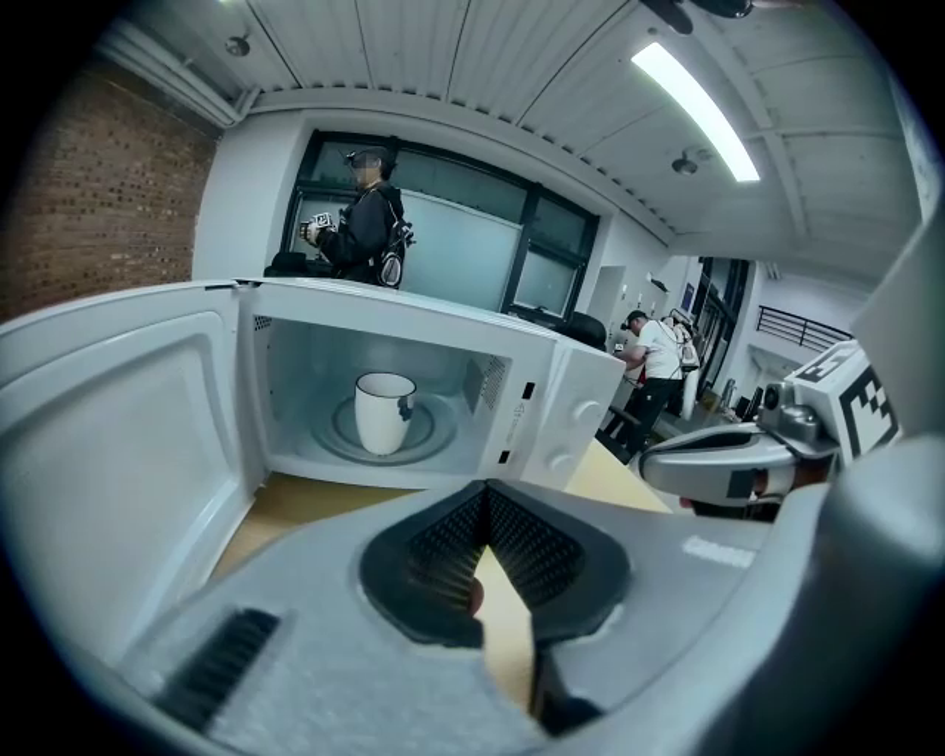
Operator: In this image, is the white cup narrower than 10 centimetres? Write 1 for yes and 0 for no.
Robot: 1
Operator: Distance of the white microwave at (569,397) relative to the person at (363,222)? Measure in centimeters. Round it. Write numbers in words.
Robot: One hundred eleven centimetres.
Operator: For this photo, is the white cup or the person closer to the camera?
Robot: The white cup.
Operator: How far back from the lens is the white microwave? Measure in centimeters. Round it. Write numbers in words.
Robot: Twenty-four centimetres.
